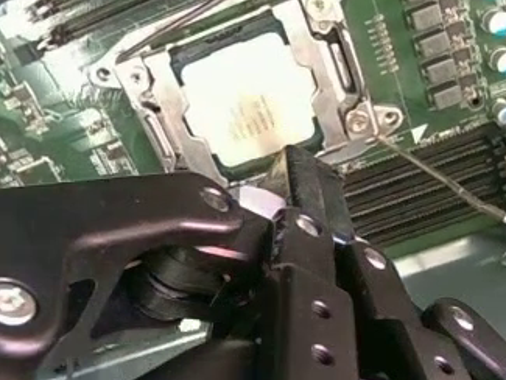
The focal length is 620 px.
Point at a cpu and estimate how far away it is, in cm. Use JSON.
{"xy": [249, 108], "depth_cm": 22.9}
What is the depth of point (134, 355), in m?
0.289
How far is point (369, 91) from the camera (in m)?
0.234
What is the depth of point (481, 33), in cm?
22.5
